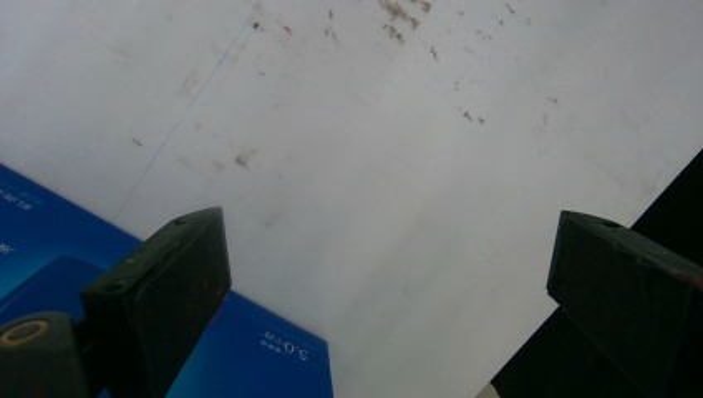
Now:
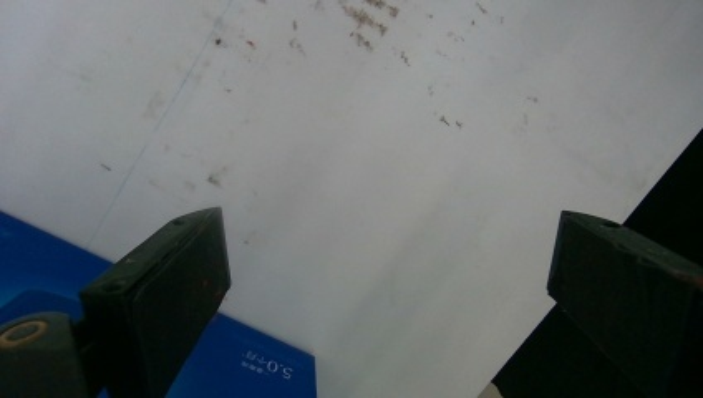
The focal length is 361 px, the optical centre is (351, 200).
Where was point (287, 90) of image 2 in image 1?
[319, 77]
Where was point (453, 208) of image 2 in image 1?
[470, 202]
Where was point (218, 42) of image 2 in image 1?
[255, 25]
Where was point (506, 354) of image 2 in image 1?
[511, 349]
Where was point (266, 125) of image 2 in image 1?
[296, 110]
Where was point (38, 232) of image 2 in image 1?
[68, 204]
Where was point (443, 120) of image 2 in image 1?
[466, 115]
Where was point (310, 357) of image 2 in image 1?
[323, 342]
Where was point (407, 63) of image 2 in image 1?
[435, 58]
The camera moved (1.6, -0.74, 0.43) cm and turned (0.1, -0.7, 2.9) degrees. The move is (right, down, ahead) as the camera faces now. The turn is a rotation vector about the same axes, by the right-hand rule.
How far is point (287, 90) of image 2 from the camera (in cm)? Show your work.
Match in image 1: (319, 77)
Lens distortion: small
With the camera's turn undone = (319, 77) rotated by (-0.1, 0.7, -2.9) degrees = (317, 80)
Shift in x = 317 - 287 = 30 px
Pixels from centre = 317 - 351 = -34 px
Depth = (focal length * move right - pixels from centre * move ahead) / shift = (361 * 1.6 - (-34) * 0.43) / 30 = (577.6 - (-14.62)) / 30 = 592.22 / 30 = 19.7 cm
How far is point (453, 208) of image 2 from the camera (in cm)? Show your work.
Match in image 1: (470, 202)
Lens distortion: small
With the camera's turn undone = (470, 202) rotated by (-0.1, 0.7, -2.9) degrees = (475, 196)
Shift in x = 475 - 453 = 22 px
Pixels from centre = 475 - 351 = 124 px
Depth = (focal length * move right - pixels from centre * move ahead) / shift = (361 * 1.6 - 124 * 0.43) / 22 = (577.6 - 53.32) / 22 = 524.28 / 22 = 23.8 cm
